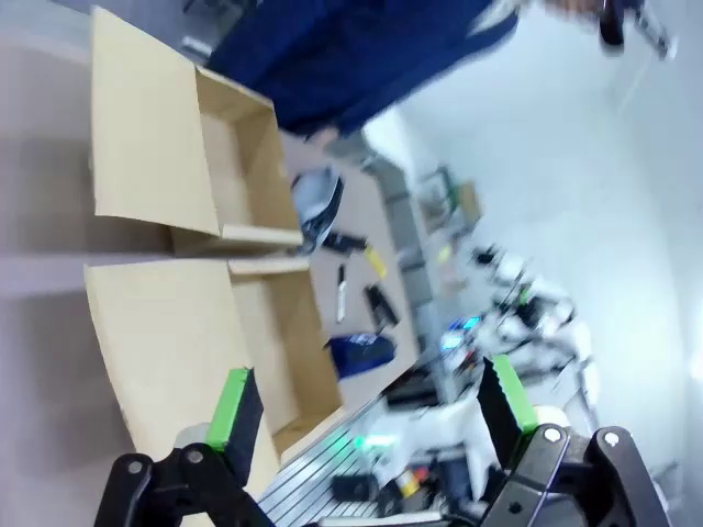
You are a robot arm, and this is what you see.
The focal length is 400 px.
Question: Which is the more distant of the spot at pixel 222,25 and the box at 237,166?
Answer: The spot at pixel 222,25.

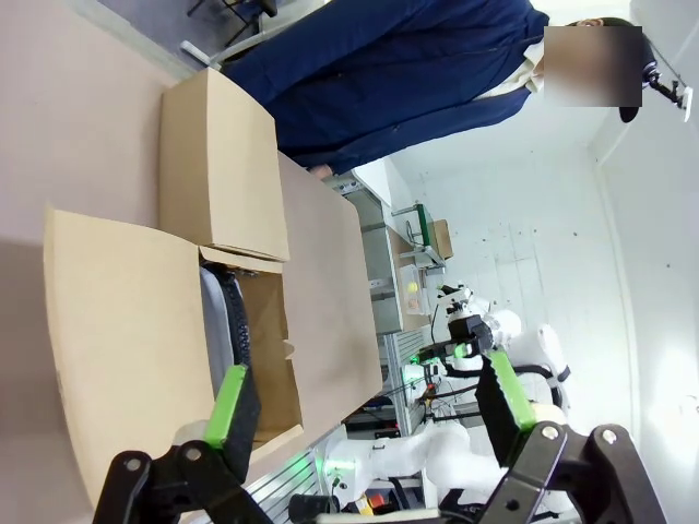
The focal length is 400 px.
Question: Which is the more distant of the spot at pixel 30,436 and the spot at pixel 455,440?
Answer: The spot at pixel 455,440.

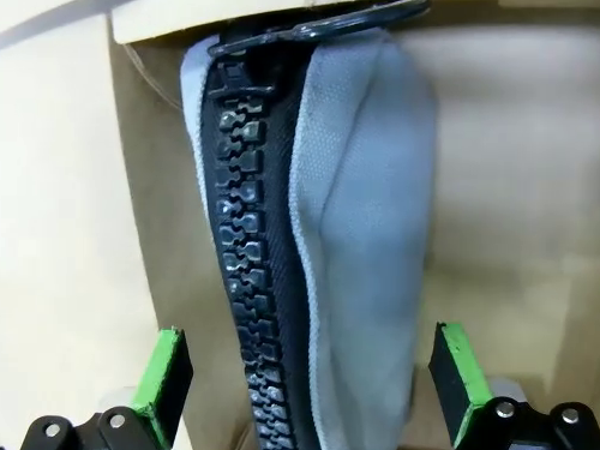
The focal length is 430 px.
Question: Which is the more distant of the box at 36,232 and the grey pencil case at 365,207?
Answer: The box.

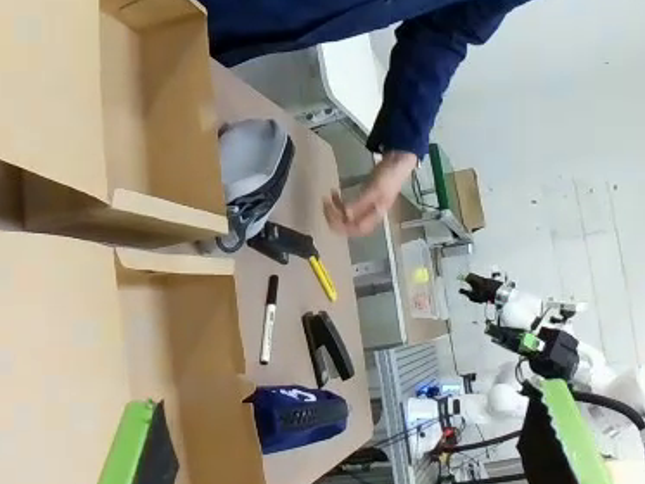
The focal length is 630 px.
Question: Which is the more distant of the box at 25,45 and the spot at pixel 486,465?
Answer: The spot at pixel 486,465.

